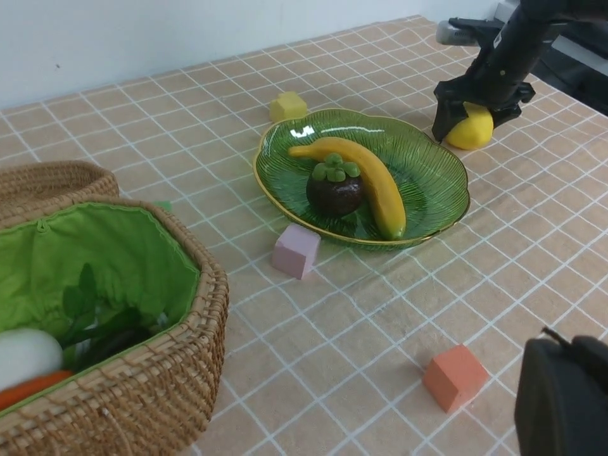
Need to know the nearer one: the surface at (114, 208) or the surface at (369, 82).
the surface at (114, 208)
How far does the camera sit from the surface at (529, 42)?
62.4 centimetres
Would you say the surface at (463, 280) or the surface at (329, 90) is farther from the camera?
the surface at (329, 90)
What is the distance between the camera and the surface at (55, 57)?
75.0 centimetres
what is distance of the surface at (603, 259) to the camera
66.8 centimetres
